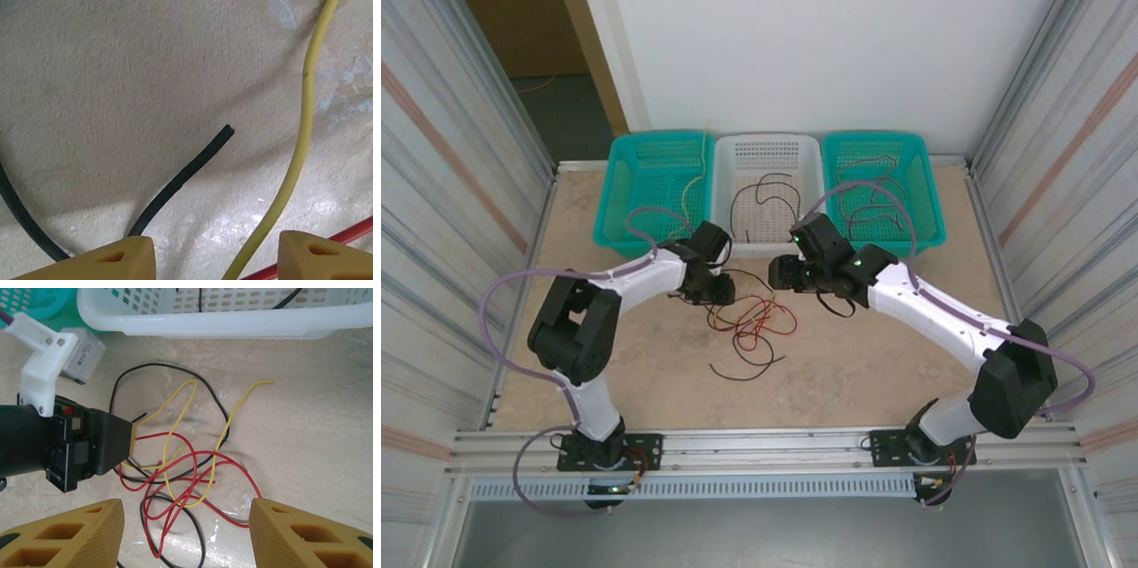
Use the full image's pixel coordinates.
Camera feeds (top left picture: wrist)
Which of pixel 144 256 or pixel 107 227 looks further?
pixel 107 227

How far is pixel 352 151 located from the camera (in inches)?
4.71

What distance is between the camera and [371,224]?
0.126 metres

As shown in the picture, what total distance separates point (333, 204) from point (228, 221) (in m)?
0.034

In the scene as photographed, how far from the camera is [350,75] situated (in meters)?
0.112

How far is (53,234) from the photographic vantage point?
11.4cm

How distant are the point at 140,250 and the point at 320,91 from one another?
0.067 m

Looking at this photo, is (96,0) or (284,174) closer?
(96,0)

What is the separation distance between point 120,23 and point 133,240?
0.053m

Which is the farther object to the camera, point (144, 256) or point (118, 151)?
point (118, 151)

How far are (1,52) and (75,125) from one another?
0.083 ft

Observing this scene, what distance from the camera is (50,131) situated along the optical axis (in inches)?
4.16

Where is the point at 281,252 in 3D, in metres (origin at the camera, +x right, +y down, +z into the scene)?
(0.021, 0.025, 0.089)

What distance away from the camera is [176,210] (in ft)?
0.385

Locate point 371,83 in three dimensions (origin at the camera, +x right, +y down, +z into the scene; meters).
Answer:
(0.055, -0.017, 0.114)

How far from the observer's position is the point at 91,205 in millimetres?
113

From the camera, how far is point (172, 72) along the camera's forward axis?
10.5 cm
